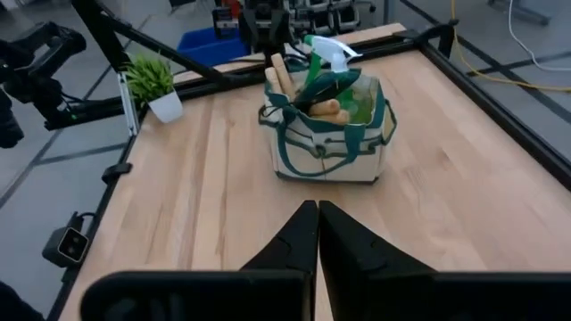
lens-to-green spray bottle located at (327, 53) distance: 40.6 centimeters.
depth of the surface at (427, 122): 53.7 centimeters.
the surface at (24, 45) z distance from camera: 69.3 centimeters.
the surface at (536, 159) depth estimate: 43.1 centimeters.
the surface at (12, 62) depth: 66.2 centimeters.
